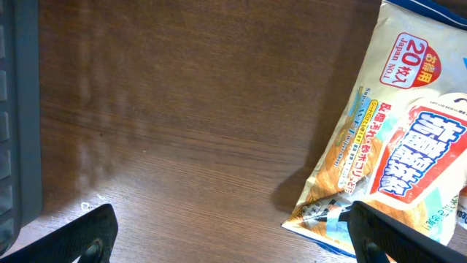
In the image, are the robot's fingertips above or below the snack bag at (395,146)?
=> below
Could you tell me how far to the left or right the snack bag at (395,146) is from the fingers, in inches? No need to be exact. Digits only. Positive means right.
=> 5
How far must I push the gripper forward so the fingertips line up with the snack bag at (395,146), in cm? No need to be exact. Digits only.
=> 9
